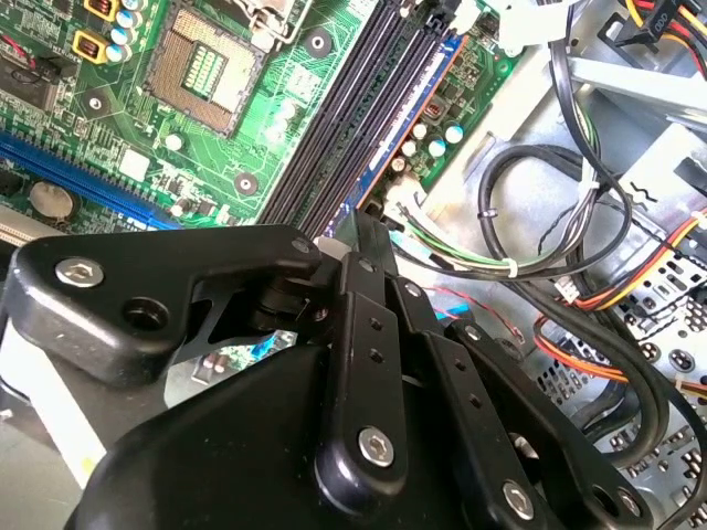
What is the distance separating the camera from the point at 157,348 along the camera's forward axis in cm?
6.6

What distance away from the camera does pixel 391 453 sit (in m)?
0.064

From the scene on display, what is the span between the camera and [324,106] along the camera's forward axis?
0.646 ft

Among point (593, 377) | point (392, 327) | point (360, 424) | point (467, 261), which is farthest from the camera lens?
point (593, 377)

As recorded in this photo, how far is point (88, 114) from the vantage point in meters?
0.202

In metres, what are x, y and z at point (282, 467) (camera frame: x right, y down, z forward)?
(-0.010, 0.028, 0.061)

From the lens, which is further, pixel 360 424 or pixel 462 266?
pixel 462 266

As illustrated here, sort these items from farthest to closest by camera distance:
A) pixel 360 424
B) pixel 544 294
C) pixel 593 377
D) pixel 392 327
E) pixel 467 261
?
pixel 593 377, pixel 544 294, pixel 467 261, pixel 392 327, pixel 360 424

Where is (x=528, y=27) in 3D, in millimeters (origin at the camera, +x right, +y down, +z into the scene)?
(66, -89, 163)

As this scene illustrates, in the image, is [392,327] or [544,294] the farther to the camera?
[544,294]

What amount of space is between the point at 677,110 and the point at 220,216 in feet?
0.659

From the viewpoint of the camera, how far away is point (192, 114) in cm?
20.1

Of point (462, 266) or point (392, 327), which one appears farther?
point (462, 266)

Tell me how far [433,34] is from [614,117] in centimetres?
10.2

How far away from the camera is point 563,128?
22.1 cm

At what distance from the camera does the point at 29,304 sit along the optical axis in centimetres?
6.3

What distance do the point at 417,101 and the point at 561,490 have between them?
14.5 centimetres

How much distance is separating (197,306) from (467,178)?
176 millimetres

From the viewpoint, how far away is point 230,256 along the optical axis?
95 mm

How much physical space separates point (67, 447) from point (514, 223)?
23.1 cm

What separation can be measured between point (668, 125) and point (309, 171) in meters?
0.153

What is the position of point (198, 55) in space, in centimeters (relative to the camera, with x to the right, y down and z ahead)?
(-6.8, -9.1, 19.1)

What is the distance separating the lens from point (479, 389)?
0.292 feet
